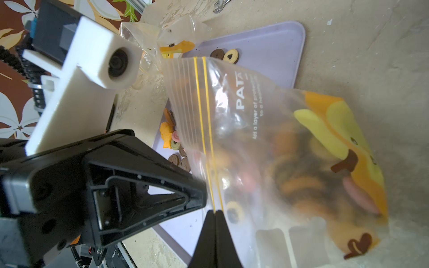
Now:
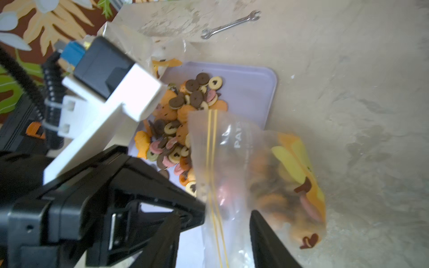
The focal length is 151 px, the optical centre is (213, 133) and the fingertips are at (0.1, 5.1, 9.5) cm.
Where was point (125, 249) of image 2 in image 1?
[119, 230]
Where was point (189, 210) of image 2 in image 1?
[183, 190]
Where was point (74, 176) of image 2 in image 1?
[53, 152]
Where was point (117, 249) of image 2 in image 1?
[109, 229]
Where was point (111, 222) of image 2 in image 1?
[94, 199]
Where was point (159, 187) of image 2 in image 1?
[145, 163]
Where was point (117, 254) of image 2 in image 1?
[111, 235]
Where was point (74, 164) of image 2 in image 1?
[57, 142]
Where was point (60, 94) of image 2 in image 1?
[39, 74]
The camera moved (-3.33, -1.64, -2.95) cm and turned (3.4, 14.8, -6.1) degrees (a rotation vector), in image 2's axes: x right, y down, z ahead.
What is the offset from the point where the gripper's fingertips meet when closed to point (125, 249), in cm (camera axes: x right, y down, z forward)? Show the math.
In image 1: (119, 230)
Lens distortion: small
Without the rotation = (119, 230) rotated by (-3.4, -14.8, 6.1) degrees = (31, 254)
Disparity in x = 31 - 125 = -94 px
Pixels from centre = 31 - 213 = -182 px
Depth = (focal length * move right - pixels from centre * move ahead) / disparity = (151 * (-3.33) - (-182) * (-2.95)) / (-94) = (-502.83 - 536.9) / (-94) = -1039.73 / (-94) = 11.1 cm
Right of the camera ≈ -6.5 cm
Down from the camera ≈ 8.0 cm
From the fingertips = (right, down, depth) - fingertips = (-6.5, 8.0, 11.1) - (0.1, 5.1, 9.5) = (-6.6, 2.9, 1.6) cm
Between the fingers? no
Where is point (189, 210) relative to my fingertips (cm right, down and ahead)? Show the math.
In image 1: (183, 190)
Lens distortion: small
Without the rotation = (183, 190) rotated by (-3.4, -14.8, 6.1) degrees = (130, 201)
Disparity in x = 130 - 189 = -59 px
Pixels from centre = 130 - 213 = -83 px
Depth = (focal length * move right - pixels from centre * move ahead) / disparity = (151 * (-3.33) - (-83) * (-2.95)) / (-59) = (-502.83 - 244.85) / (-59) = -747.68 / (-59) = 12.7 cm
Right of the camera ≈ -2.0 cm
Down from the camera ≈ 6.1 cm
From the fingertips = (right, down, depth) - fingertips = (-2.0, 6.1, 12.7) - (0.1, 5.1, 9.5) = (-2.1, 1.0, 3.2) cm
Between the fingers? no
